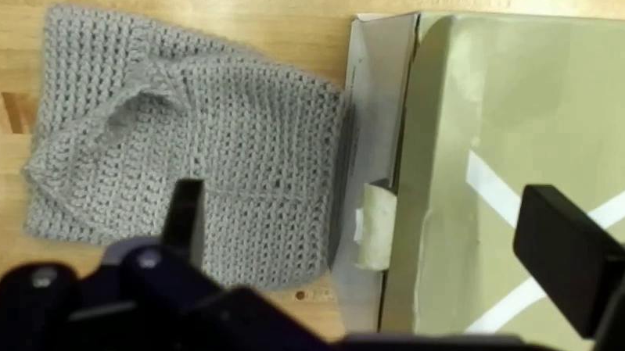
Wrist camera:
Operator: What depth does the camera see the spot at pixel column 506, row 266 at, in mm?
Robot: 203
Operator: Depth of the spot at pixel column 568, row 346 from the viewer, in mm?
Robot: 219
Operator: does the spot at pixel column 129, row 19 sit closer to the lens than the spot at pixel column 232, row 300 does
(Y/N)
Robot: N
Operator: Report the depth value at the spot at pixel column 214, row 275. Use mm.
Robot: 352
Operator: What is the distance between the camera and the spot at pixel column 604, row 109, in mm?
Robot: 198
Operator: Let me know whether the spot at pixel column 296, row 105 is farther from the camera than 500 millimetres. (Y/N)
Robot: N
